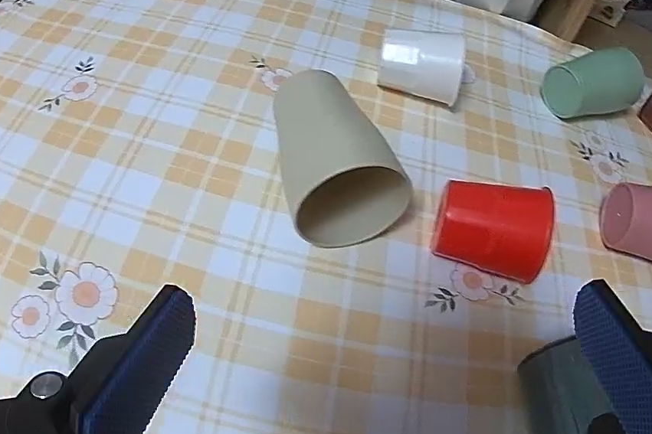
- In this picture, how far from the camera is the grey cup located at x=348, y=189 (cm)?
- About 30.6 centimetres.
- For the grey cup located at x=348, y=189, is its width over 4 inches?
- No.
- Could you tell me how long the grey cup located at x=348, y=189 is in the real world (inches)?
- About 4.6 inches.
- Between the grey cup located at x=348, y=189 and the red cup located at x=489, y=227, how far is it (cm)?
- About 9.5 centimetres.
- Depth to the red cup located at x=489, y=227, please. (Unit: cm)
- About 26.8 centimetres.
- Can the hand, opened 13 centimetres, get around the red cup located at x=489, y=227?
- Yes.
